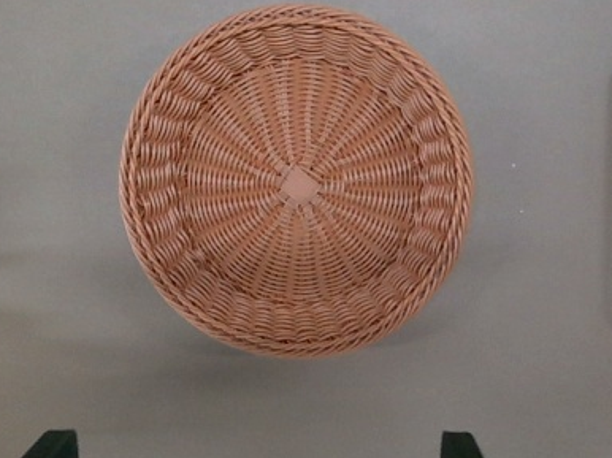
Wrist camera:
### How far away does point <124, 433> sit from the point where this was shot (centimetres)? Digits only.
60.8

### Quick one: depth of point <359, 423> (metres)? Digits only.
0.600

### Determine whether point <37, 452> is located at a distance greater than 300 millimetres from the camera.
No.

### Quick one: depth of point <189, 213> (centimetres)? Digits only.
55.9

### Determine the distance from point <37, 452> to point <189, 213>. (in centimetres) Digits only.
43.3

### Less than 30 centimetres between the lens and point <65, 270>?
No.

